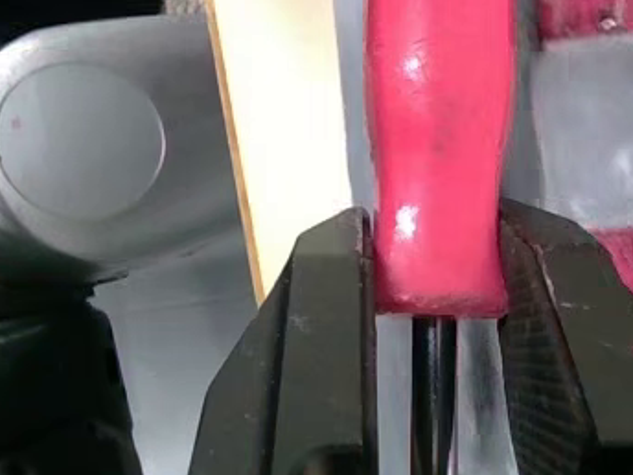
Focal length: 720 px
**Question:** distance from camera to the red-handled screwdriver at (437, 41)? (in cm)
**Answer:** 8.4 cm

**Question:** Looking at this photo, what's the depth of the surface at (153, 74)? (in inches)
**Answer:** 9.8 in

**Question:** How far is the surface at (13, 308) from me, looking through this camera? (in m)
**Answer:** 0.251 m

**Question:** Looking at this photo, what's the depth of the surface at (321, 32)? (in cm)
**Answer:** 14.5 cm

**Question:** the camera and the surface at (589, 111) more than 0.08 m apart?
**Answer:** yep

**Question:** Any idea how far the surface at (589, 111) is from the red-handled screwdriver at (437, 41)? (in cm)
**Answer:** 4.3 cm

